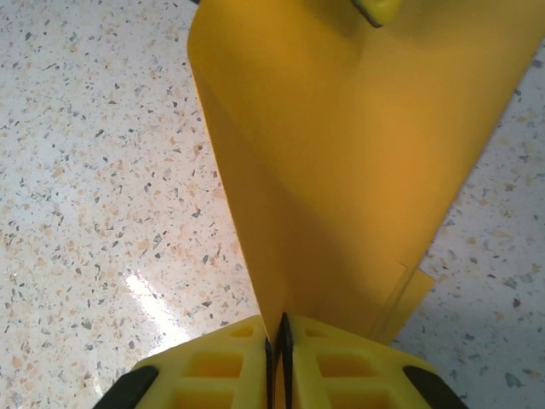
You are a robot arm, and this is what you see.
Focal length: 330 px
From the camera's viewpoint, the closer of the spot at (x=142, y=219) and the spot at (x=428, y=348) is the spot at (x=428, y=348).
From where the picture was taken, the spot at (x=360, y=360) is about 6.9 centimetres away.
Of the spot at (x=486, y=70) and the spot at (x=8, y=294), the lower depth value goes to the spot at (x=486, y=70).
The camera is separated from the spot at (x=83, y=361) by 12.2 centimetres.
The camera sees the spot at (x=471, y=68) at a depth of 10.8 centimetres.
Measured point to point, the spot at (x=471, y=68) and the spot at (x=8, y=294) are 19.2 centimetres apart.
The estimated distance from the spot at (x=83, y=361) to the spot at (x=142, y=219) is 5.6 centimetres.
